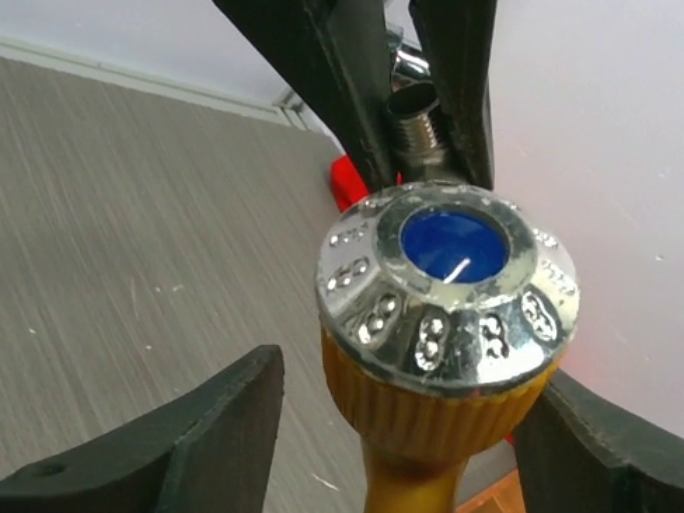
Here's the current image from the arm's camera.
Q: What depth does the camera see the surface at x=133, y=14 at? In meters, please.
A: 0.675
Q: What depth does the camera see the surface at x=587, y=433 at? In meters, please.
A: 0.085
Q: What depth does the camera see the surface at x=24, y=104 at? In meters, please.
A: 0.513
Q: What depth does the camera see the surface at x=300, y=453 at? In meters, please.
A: 0.446
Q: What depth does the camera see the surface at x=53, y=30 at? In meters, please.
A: 0.647
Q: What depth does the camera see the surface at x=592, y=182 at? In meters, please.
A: 0.653
